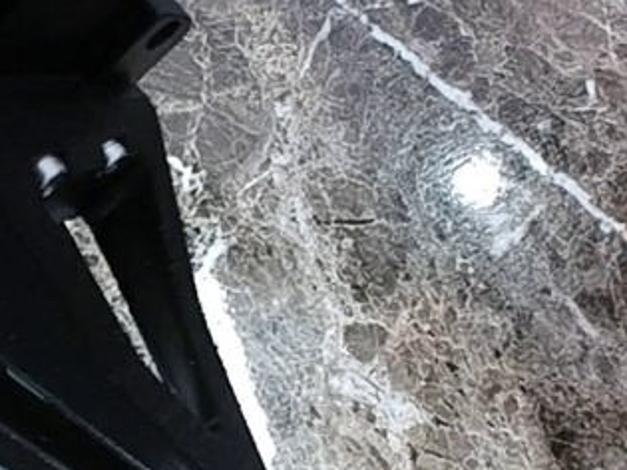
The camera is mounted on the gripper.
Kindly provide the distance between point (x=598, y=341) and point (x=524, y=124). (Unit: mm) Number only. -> 90
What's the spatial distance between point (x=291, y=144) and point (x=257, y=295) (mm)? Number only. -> 69
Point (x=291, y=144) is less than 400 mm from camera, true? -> yes
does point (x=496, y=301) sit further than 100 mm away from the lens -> yes
